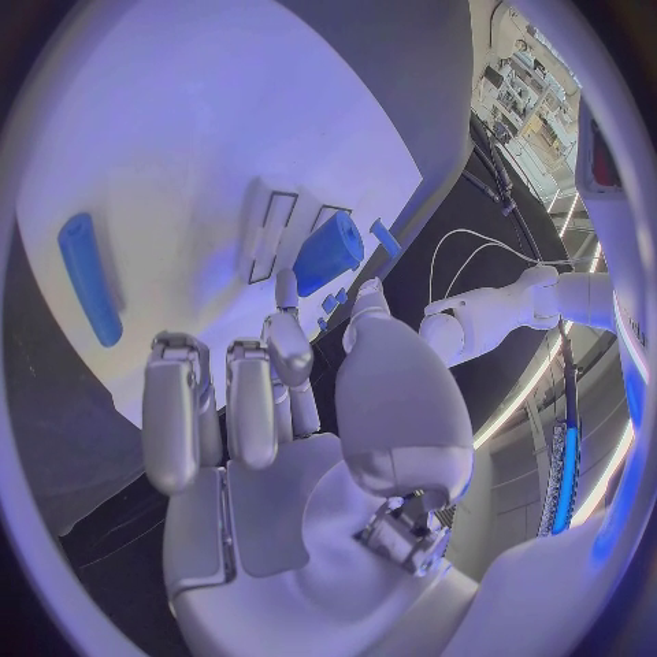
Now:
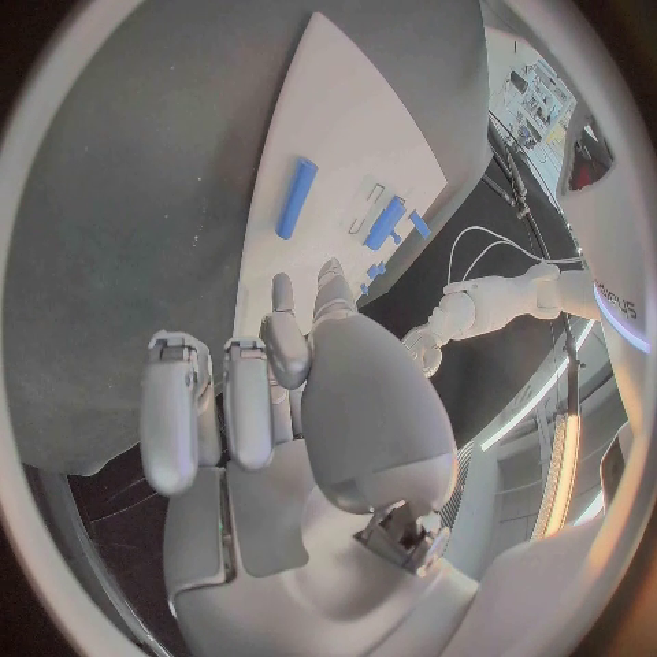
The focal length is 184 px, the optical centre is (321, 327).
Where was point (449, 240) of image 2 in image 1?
[428, 248]
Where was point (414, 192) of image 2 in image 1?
[373, 195]
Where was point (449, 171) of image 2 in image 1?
[425, 165]
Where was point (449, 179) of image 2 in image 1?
[425, 176]
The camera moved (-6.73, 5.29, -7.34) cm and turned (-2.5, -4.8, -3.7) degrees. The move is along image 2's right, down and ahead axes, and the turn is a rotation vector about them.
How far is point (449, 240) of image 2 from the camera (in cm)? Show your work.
Same point in image 1: (428, 248)
Lens distortion: too large to triangulate
Depth ≈ 64.7 cm
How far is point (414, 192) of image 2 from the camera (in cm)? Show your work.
Same point in image 1: (373, 195)
Lens distortion: too large to triangulate
Depth ≈ 24.1 cm
